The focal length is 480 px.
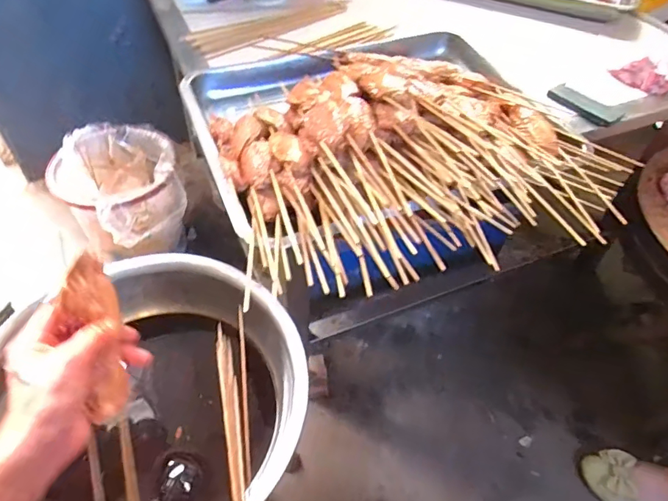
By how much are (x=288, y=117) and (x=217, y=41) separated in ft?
1.131

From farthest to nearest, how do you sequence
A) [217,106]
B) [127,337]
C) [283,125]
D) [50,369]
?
[217,106]
[283,125]
[127,337]
[50,369]

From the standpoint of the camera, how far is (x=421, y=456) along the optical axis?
83.3cm

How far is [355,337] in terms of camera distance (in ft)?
3.296

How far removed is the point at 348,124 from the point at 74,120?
966 millimetres

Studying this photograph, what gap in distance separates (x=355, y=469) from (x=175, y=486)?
37.5 centimetres

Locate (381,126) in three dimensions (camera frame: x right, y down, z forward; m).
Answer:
(0.048, -0.123, 0.476)

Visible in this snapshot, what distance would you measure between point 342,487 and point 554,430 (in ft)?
1.292

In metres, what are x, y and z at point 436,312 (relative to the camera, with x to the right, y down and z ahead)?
(0.220, 0.134, 1.025)

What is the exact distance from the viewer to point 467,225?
44.3cm

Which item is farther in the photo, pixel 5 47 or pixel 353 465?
pixel 5 47

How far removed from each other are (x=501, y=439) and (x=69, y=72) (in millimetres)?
1223

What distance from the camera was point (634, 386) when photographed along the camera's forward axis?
0.930m

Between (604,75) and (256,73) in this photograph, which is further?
(604,75)

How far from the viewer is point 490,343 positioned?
97.2cm

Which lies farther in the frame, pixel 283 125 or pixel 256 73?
pixel 256 73

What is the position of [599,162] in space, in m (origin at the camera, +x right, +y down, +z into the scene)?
(0.297, -0.099, 0.536)

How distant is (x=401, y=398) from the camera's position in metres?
0.897

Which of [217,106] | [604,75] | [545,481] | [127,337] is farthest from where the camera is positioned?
[545,481]

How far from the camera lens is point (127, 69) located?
113.8cm

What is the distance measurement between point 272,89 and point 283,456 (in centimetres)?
46.1

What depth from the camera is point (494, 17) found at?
86.8cm

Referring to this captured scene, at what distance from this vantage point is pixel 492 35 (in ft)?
2.735
